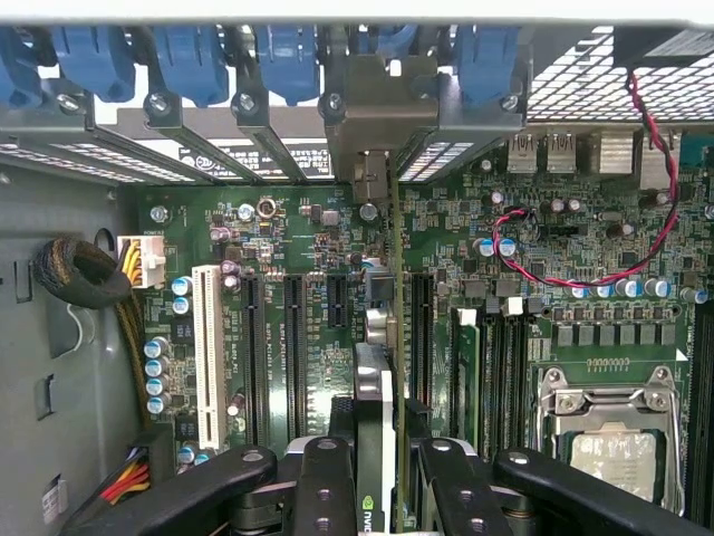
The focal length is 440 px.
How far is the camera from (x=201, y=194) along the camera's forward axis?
0.210m

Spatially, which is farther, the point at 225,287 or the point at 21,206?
the point at 225,287

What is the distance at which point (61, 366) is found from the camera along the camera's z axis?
6.49 inches

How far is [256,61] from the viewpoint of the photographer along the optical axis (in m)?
0.097

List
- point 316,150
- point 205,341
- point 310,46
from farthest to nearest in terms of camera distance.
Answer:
point 205,341, point 316,150, point 310,46

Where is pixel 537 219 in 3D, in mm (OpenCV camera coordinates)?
(87, -26, 211)

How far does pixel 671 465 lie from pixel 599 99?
0.189 m

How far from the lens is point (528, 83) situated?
0.102 metres

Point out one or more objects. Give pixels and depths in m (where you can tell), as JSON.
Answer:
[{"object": "gpu", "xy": [382, 334]}, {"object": "motherboard", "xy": [300, 280], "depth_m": 0.214}]

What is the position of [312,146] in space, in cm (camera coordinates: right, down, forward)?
(-1.3, -3.9, 13.5)

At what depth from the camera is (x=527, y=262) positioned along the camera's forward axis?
0.215 metres

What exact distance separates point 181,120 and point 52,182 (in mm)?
91

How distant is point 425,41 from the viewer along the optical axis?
0.095m

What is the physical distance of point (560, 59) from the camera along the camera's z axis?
0.370 feet

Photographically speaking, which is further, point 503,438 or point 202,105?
point 503,438

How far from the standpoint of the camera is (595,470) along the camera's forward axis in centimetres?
21.8

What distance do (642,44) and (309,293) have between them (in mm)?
163

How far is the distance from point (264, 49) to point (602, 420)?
0.226m
